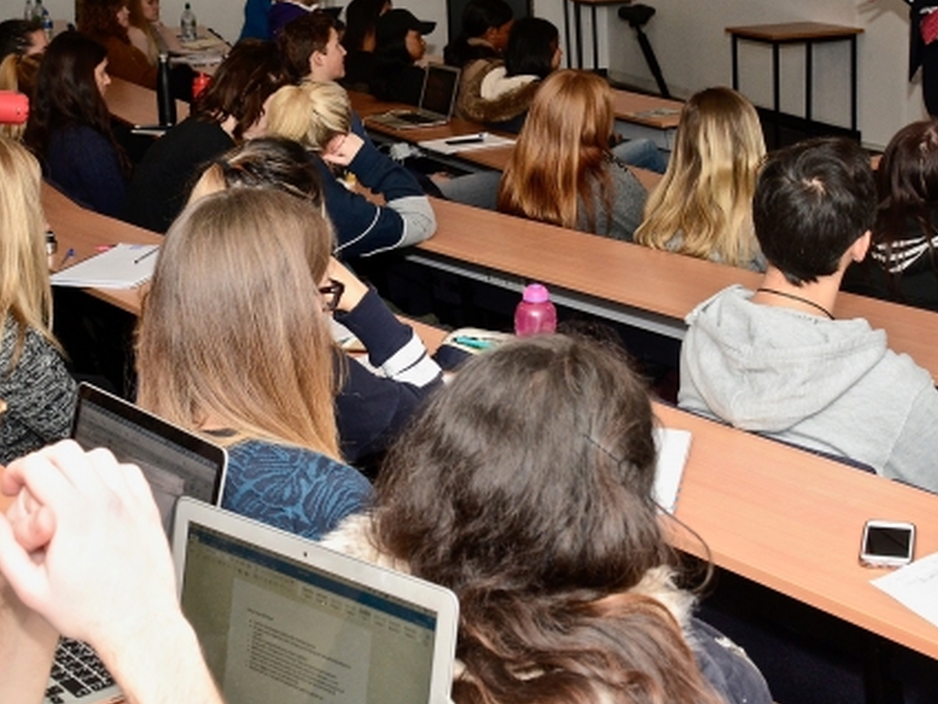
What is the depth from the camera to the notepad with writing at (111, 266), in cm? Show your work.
Opposite edges: (52, 274), (152, 274)
True size parallel to the image plane ≈ 27.7 cm
Size in pixels = 152 - 52 = 100 px
Focal length ≈ 1540 px
Depth = focal length * true size / size in pixels = 1540 * 27.7 / 100 = 426.6 cm
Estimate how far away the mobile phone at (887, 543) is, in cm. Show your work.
Opposite edges: (860, 543), (916, 543)
True size parallel to the image plane ≈ 8.4 cm
Size in pixels = 916 - 860 = 56 px
Depth = focal length * true size / size in pixels = 1540 * 8.4 / 56 = 231.0 cm
